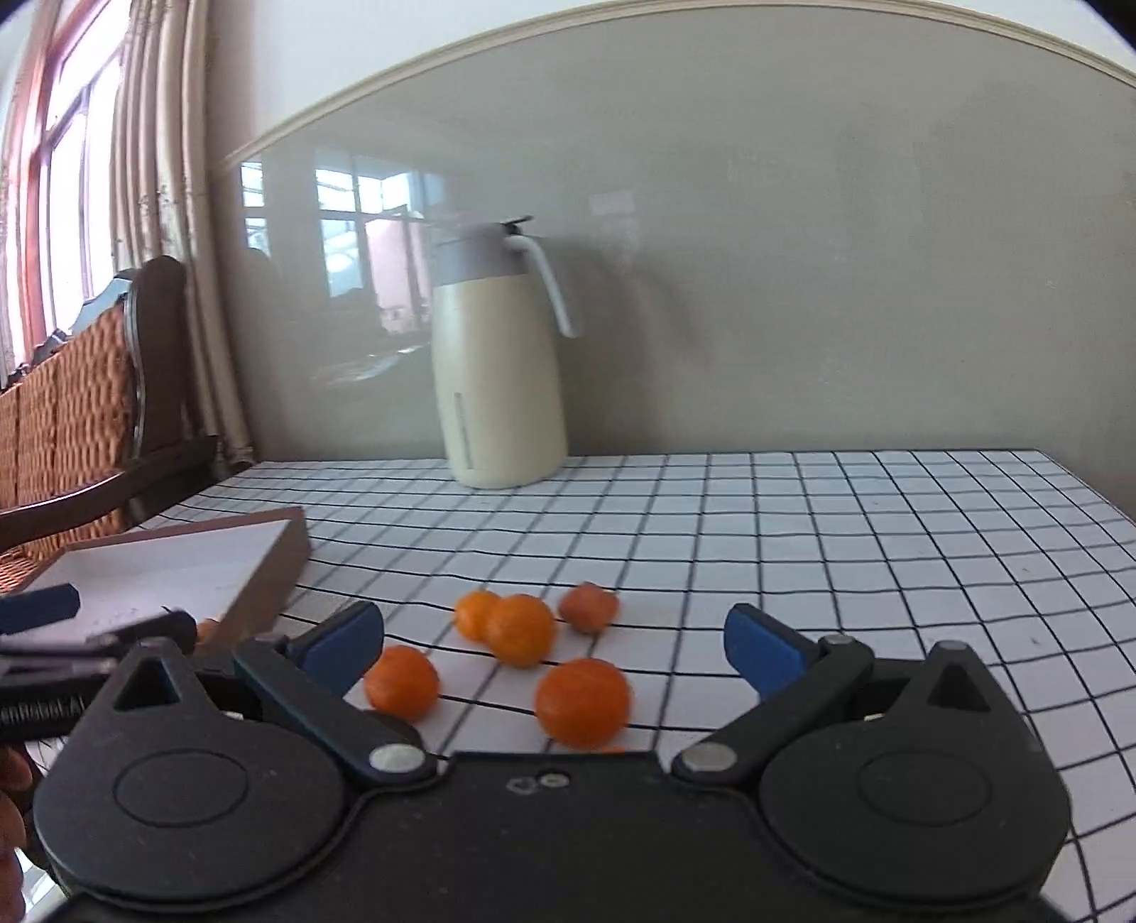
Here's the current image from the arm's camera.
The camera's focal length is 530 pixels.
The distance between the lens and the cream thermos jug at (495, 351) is 50.7 centimetres.
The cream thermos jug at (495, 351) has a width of 12.6 centimetres.
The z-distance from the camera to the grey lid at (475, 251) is 48.2 centimetres.
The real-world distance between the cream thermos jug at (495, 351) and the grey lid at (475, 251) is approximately 10.3 centimetres.
